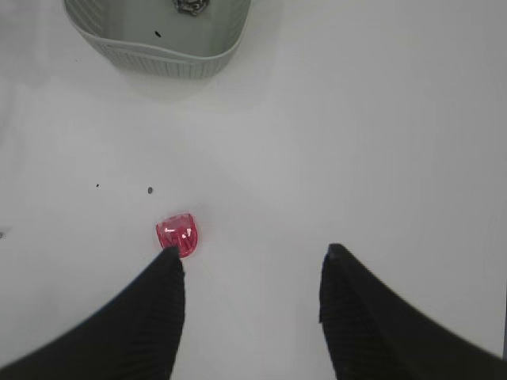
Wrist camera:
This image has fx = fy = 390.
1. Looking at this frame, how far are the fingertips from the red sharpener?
26.6 cm.
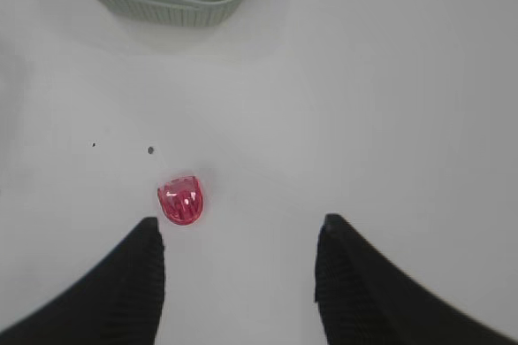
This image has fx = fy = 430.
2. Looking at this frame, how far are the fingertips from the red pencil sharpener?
26.6 cm.
